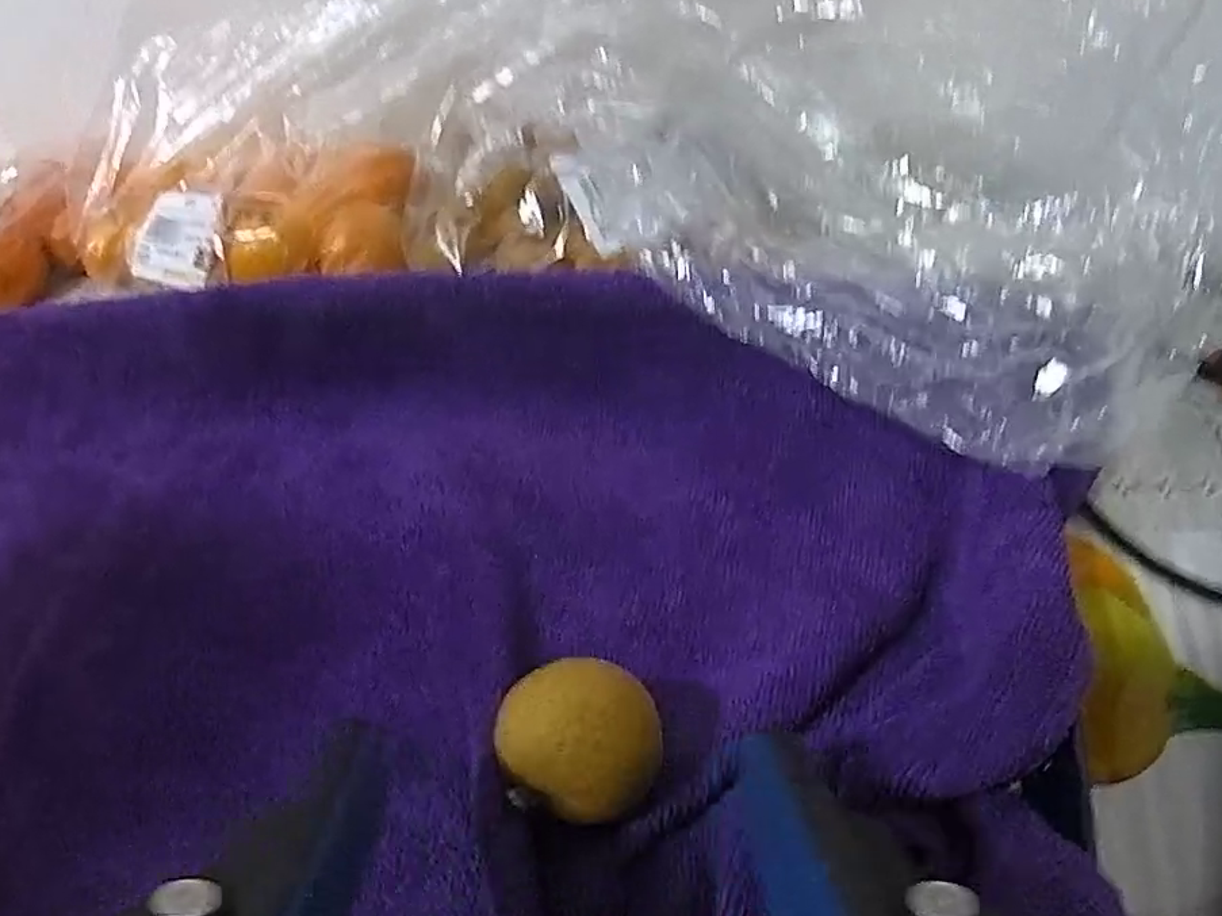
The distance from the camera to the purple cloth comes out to 8.0 inches.
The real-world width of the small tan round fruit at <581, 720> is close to 1.1 inches.
